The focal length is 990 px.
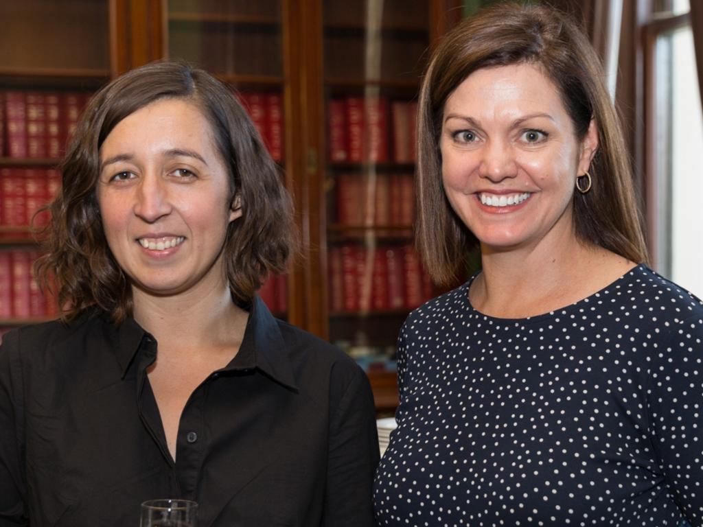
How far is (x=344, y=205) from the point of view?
435 cm

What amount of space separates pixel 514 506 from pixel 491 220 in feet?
1.57

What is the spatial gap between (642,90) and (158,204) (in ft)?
7.82

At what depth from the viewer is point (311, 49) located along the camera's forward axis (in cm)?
423

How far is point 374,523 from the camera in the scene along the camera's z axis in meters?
1.82

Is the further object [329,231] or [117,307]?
[329,231]

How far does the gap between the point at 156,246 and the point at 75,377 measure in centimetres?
29

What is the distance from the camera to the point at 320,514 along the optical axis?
1790 millimetres

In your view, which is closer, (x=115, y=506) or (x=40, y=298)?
(x=115, y=506)

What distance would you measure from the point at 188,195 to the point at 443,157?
45cm

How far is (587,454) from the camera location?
4.97 ft

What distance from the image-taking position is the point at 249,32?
4230mm

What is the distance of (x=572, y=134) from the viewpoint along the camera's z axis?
1655 mm

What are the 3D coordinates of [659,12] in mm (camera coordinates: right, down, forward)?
(1146, -934, 3684)

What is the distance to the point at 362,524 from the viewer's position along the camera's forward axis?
1.80m

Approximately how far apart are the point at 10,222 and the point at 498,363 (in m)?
2.88

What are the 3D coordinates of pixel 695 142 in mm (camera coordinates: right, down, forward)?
(1287, -454, 3707)

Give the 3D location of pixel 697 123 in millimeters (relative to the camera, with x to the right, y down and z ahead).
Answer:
(1295, -523, 3709)

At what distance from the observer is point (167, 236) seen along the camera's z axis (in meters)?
1.72

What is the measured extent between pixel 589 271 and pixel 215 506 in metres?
0.75

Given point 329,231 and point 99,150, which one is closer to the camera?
point 99,150
